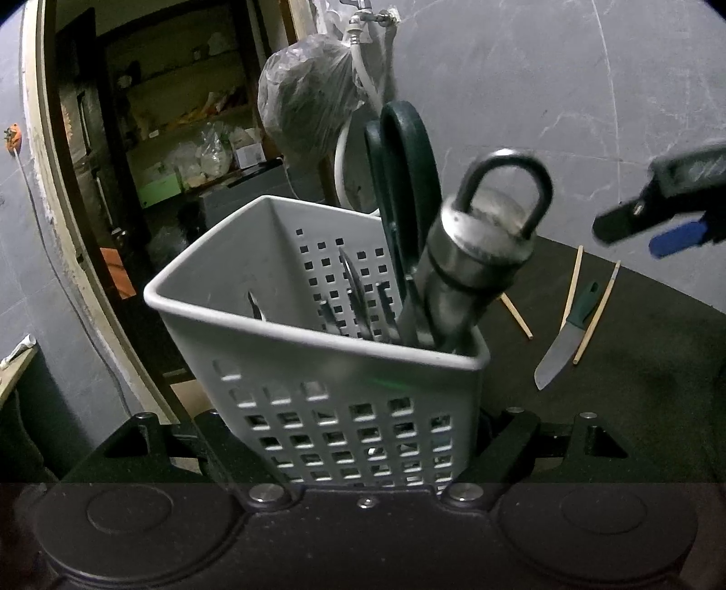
1. Find an open doorway and give the pixel.
[159, 136]
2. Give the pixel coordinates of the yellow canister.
Not found
3. Need the closer of the spot at pixel [629, 339] and the spot at pixel [291, 292] to the camera.
spot at pixel [291, 292]
4. Locate a plastic bag with one point.
[313, 105]
5. The knife @ [563, 345] from the spot at pixel [294, 192], distance? In centimeters, please.
103.3
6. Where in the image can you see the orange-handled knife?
No orange-handled knife visible
